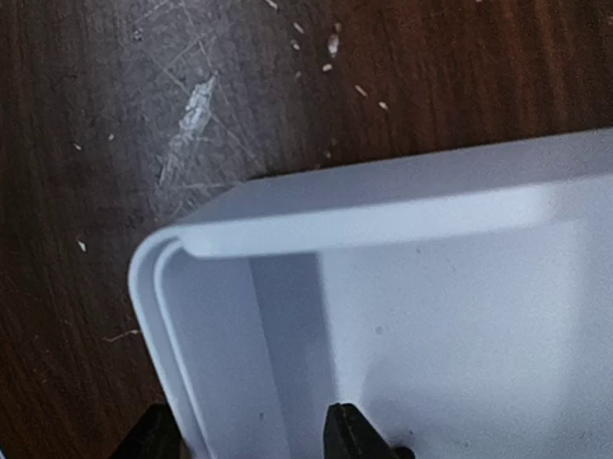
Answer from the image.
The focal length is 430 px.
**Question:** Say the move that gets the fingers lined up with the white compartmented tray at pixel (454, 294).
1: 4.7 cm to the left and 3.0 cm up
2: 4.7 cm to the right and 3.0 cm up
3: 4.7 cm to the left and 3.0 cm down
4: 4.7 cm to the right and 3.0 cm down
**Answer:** 2

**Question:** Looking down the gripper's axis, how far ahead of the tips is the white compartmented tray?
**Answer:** 1.1 cm.

